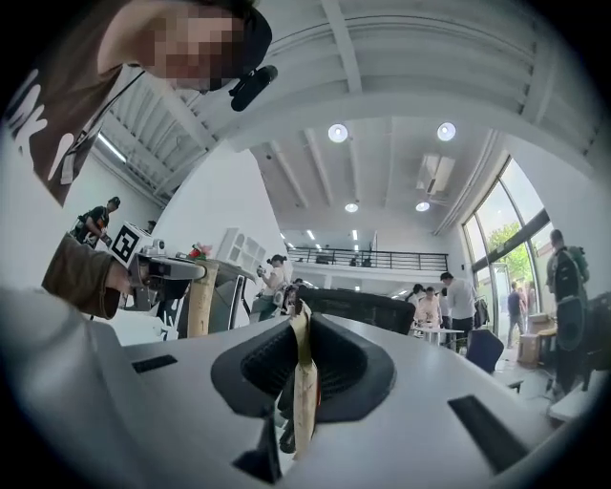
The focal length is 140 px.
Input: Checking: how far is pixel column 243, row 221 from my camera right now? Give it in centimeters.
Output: 276.6 cm
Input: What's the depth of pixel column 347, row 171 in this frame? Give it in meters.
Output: 5.536 m
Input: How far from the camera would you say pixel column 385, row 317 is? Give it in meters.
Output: 0.465 m
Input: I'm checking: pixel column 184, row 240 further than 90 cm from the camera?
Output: yes
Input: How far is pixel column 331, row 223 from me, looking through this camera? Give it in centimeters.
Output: 758.6 cm
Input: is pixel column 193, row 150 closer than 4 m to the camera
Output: yes
